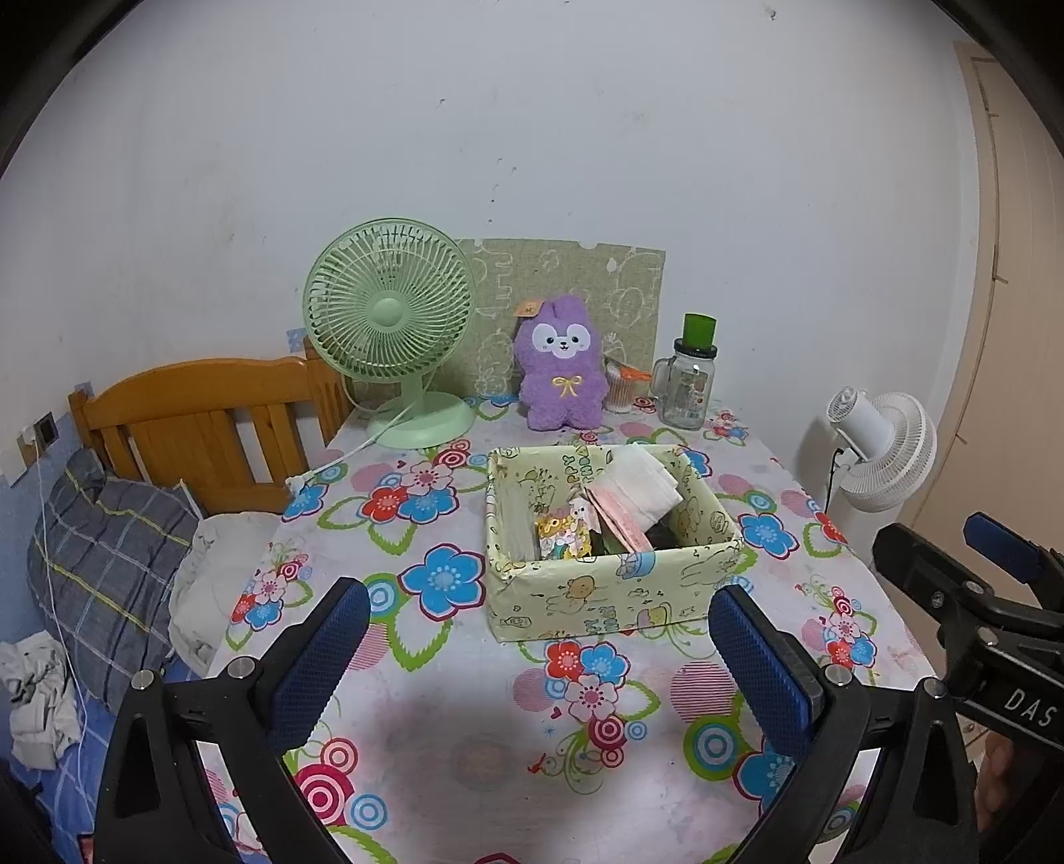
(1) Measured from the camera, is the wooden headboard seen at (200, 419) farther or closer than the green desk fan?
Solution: farther
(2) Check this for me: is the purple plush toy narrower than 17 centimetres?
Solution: yes
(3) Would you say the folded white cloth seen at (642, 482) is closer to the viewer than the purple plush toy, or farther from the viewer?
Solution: closer
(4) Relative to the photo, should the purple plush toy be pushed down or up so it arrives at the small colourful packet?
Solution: down
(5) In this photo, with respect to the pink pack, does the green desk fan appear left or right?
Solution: left
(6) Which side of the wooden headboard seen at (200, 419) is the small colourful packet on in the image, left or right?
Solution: right
